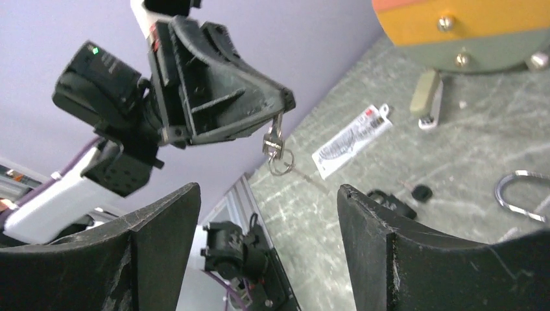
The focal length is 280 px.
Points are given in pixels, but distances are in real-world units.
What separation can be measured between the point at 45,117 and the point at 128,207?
0.29 meters

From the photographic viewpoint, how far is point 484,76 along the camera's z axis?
0.46 metres

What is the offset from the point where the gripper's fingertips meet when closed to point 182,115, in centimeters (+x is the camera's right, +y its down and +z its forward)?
(-7.4, -5.1, 8.1)

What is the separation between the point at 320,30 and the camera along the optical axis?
2.228 ft

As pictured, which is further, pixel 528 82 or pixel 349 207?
pixel 528 82

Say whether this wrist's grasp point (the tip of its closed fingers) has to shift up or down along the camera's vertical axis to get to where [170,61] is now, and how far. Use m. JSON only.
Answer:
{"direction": "up", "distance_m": 0.092}

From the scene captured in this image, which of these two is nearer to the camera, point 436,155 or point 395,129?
point 436,155

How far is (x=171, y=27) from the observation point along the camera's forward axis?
0.736 ft

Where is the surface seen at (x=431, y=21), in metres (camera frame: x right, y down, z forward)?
(0.223, -0.195, 0.411)

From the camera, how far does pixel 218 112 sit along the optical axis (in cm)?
21.8

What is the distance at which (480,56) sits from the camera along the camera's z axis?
1.376 ft

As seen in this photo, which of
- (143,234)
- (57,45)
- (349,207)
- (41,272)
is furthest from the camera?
(57,45)

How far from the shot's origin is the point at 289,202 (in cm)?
63.3

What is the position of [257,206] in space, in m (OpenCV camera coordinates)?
(-0.056, 0.131, 0.706)

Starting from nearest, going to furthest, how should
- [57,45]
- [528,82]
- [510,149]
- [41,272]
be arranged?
[41,272]
[510,149]
[528,82]
[57,45]

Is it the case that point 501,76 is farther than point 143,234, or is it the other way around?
point 501,76

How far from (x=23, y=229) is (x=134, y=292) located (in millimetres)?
415

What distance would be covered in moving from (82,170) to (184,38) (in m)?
0.22

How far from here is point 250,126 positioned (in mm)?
203

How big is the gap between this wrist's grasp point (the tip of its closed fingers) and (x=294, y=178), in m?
0.52

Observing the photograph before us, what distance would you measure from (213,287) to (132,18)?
61.5 centimetres

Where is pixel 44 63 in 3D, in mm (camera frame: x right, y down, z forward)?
(-481, -186, 568)

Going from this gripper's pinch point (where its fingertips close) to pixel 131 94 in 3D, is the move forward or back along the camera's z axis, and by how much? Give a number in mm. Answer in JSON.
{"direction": "forward", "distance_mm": 117}

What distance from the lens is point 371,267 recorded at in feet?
0.31

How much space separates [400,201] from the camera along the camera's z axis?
0.43 meters

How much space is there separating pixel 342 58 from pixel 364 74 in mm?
90

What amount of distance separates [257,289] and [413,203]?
0.34 metres
